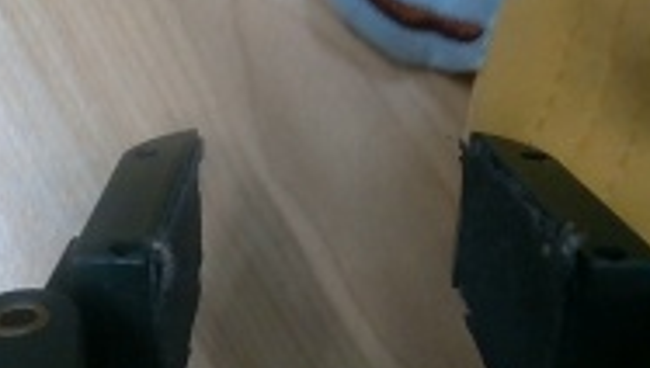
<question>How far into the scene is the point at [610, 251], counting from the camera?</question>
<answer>0.075 meters</answer>
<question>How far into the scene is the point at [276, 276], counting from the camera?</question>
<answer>0.121 meters</answer>
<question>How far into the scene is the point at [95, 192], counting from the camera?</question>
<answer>0.120 meters</answer>
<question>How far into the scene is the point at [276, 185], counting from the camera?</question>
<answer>0.124 meters</answer>
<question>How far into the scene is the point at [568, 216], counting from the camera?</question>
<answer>0.080 meters</answer>
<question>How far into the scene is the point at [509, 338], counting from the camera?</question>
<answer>0.087 meters</answer>
